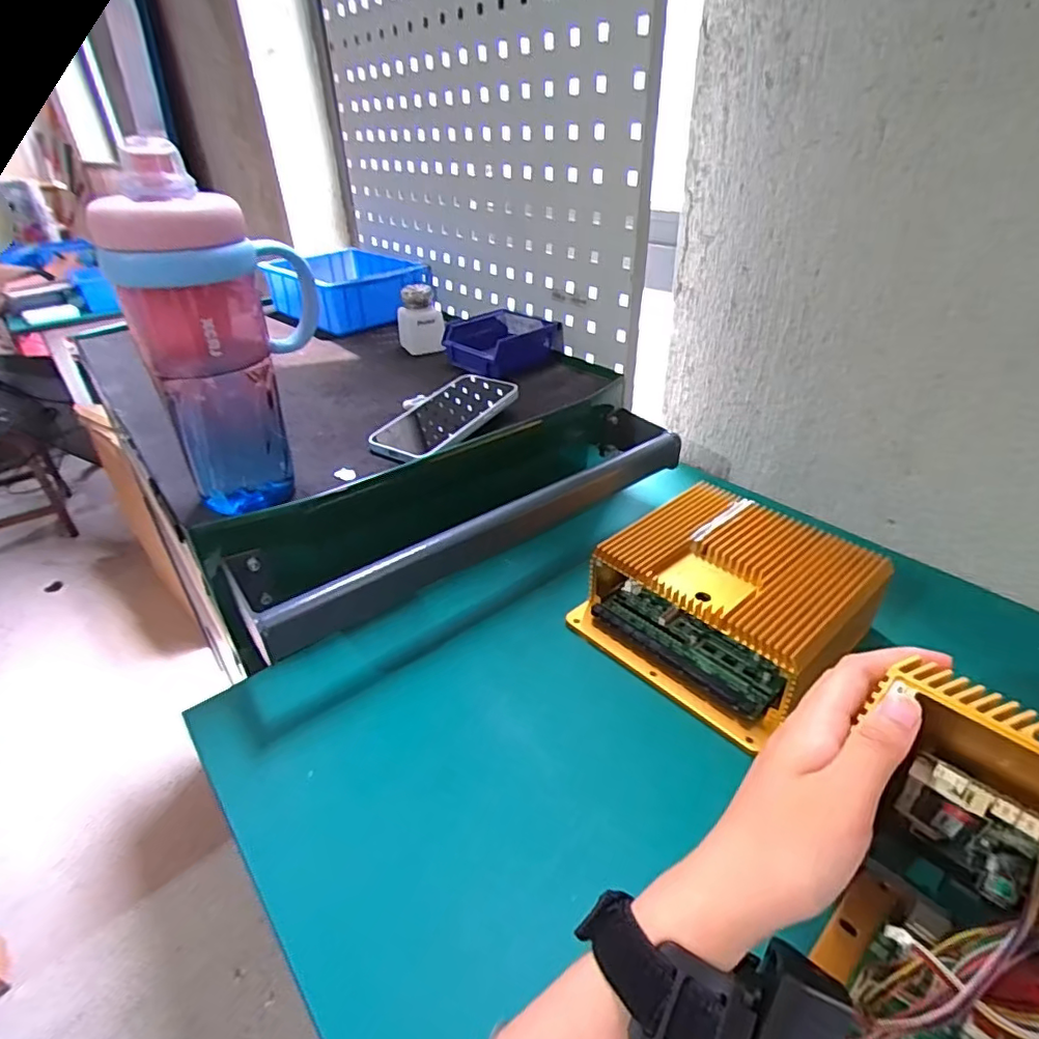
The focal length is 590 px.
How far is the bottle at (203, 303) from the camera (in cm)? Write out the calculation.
Edge pixels: (126, 137), (287, 501)
Real span ~ 28.1 cm
Span in pixels = sqrt((287 - 126)**2 + (501 - 137)**2) = 398 px
Distance = focal length * real span / span in pixels = 590 * 28.1 / 398 = 41.7 cm
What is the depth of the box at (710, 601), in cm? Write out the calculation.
Edge pixels: (602, 541), (810, 686)
Real span ~ 21.1 cm
Span in pixels = sqrt((810 - 602)**2 + (686 - 541)**2) = 254 px
Distance = focal length * real span / span in pixels = 590 * 21.1 / 254 = 49.0 cm
